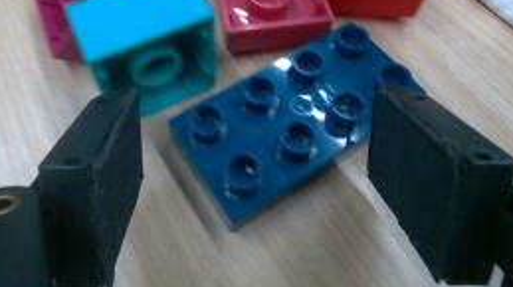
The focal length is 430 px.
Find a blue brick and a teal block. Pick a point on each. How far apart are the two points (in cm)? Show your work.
Blue brick: pixel (260, 137), depth ~ 10.9 cm
Teal block: pixel (141, 22), depth ~ 10.2 cm
Difference in the image plane ~ 4.0 cm
Depth difference = 10.9 - 10.2 = 0.7 cm
Total distance = sqrt(difference in the image plane**2 + depth difference**2) = sqrt(4.0**2 + 0.7**2) = 4.1 cm
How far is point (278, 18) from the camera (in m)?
0.13
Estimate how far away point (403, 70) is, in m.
0.12
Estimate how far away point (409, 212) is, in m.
0.08
